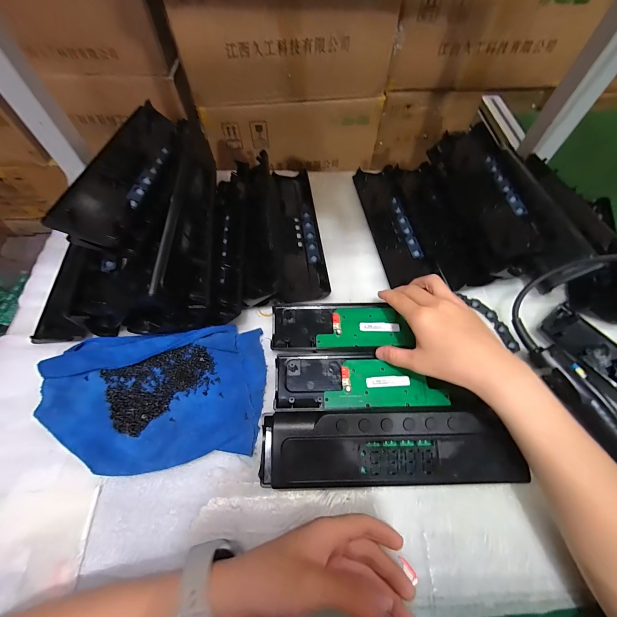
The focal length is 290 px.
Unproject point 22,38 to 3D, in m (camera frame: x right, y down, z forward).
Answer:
(-0.758, -0.717, 0.778)

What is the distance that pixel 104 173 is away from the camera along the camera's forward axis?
1.099ft

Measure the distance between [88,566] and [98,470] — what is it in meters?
0.08

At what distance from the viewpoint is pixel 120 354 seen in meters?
0.35

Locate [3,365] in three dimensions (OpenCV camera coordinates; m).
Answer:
(-0.355, 0.066, 0.341)

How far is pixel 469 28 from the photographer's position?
28.94 inches

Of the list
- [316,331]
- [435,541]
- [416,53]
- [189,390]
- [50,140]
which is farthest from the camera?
[416,53]

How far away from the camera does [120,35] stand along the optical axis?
0.92m

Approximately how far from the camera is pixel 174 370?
13.59 inches

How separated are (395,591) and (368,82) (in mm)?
1054

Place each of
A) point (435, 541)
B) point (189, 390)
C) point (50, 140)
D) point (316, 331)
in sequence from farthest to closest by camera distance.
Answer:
1. point (50, 140)
2. point (316, 331)
3. point (189, 390)
4. point (435, 541)

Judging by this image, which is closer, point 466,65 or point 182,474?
point 182,474

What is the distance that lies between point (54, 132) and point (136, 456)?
0.45 metres

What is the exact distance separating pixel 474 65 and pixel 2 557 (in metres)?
1.29

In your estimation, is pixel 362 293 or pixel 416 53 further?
pixel 416 53

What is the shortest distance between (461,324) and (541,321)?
183mm

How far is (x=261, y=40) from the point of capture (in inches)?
28.63

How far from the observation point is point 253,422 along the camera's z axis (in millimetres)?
319

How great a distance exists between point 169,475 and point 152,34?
113.5cm

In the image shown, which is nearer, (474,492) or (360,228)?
(474,492)

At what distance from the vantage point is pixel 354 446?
0.28 meters

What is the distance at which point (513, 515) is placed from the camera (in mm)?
283

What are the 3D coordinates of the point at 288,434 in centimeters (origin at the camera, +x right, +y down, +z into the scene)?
(-2.0, 12.3, 28.6)
